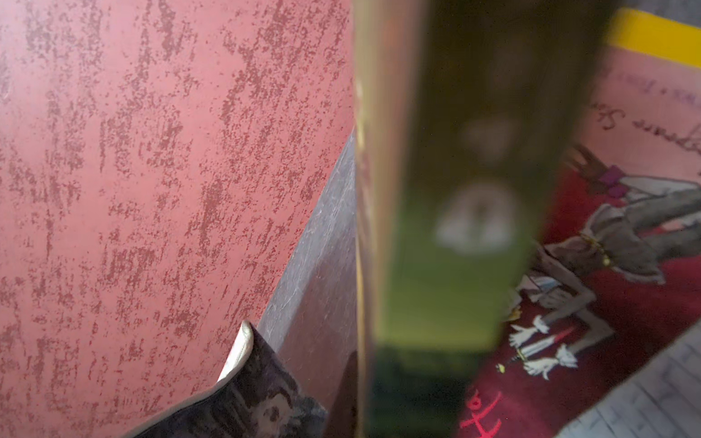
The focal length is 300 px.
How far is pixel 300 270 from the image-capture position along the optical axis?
1.411 feet

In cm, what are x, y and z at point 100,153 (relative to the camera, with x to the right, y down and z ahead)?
(-26.7, -6.7, 34.3)

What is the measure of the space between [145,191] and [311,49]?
0.831ft

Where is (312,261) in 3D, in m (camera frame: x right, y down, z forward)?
(-0.047, 0.050, 0.400)

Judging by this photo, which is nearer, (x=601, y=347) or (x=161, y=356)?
(x=601, y=347)

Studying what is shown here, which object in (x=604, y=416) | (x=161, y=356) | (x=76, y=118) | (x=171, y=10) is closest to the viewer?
(x=604, y=416)

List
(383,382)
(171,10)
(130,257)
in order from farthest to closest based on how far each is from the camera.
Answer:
(130,257) → (171,10) → (383,382)

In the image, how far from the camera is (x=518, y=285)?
5.20 inches

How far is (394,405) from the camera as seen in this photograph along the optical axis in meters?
0.079

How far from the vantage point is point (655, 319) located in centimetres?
9.3

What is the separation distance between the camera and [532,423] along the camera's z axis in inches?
4.80

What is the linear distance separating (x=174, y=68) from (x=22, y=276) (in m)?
0.325

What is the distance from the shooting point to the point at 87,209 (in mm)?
378

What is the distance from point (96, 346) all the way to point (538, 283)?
0.643 meters

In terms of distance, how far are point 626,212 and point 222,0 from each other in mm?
342

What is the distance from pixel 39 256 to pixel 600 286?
21.74 inches

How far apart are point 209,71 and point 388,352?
1.091 ft

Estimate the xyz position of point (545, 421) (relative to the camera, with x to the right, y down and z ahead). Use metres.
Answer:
(0.076, 0.073, 0.118)

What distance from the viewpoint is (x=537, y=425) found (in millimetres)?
120

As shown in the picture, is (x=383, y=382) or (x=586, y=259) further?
(x=586, y=259)

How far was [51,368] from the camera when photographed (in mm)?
529

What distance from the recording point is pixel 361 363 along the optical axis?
8.3cm
